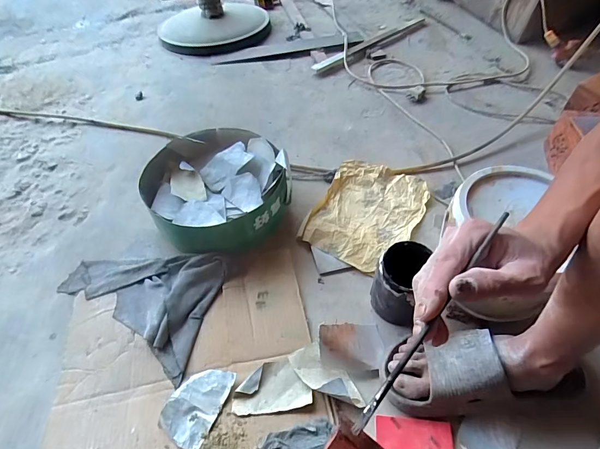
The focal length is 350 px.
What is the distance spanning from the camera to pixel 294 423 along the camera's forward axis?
48.0cm

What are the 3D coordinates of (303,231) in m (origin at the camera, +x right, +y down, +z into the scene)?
(0.007, 0.013, 0.679)

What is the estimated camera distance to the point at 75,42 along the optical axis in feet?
4.18

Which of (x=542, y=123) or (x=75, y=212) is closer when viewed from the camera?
(x=75, y=212)

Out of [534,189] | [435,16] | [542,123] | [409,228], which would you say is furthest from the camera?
[435,16]

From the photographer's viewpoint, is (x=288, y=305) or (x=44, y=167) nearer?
(x=288, y=305)

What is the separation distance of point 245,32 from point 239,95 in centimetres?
34.0

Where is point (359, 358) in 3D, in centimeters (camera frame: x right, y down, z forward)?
(8.6, 19.5, 51.7)

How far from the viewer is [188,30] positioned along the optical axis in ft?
3.91

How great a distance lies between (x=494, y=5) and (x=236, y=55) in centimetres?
81.6

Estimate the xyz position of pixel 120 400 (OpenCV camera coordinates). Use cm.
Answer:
(-25.7, 25.2, 50.7)

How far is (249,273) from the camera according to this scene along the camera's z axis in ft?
2.07

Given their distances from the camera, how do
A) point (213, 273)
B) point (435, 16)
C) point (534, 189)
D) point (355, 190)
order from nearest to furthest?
point (534, 189) < point (213, 273) < point (355, 190) < point (435, 16)

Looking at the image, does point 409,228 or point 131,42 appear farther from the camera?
point 131,42

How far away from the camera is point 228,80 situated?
1.06 metres

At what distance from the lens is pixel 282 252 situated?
0.65 meters

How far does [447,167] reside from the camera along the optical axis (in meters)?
0.78

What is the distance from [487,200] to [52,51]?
145.7cm

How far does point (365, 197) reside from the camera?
741mm

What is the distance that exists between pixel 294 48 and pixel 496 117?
0.64 metres

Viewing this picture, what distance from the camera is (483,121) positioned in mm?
872

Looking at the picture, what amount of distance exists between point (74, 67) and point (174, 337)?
1042 mm

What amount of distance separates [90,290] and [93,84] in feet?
2.48
